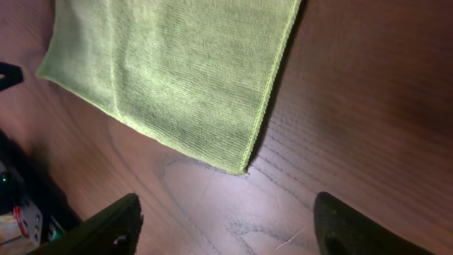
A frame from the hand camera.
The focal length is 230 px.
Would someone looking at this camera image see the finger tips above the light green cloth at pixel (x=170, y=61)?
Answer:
no
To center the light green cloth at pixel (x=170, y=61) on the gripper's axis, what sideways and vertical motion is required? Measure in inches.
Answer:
1.9 to the left, then 1.6 up
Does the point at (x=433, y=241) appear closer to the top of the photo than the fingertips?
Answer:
no
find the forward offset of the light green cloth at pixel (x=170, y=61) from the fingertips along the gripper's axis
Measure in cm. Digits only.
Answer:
13.4
